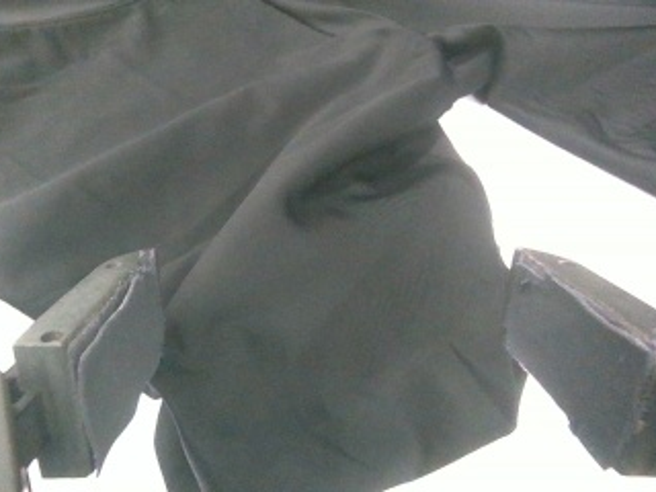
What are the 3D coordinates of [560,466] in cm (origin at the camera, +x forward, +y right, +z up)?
(13.9, 6.9, -6.6)

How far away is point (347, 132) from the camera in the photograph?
0.638ft

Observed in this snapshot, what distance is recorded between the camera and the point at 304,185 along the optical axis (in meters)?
0.18

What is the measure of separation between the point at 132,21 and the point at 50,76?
0.168 feet

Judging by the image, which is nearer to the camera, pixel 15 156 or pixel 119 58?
pixel 15 156

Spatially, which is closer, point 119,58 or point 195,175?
point 195,175

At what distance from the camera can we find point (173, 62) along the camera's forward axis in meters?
0.21

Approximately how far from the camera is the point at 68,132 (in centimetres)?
17.9

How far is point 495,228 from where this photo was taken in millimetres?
185

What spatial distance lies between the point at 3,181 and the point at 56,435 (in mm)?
143

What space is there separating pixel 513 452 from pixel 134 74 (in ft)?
0.70

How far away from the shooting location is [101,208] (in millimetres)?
164

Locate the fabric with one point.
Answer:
(337, 339)

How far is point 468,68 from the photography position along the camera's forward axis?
0.23m

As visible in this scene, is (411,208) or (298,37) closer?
(411,208)

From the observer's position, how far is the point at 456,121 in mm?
217

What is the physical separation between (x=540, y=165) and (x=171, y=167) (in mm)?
162

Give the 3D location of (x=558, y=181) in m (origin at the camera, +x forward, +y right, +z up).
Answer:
(0.204, 0.101, 0.028)
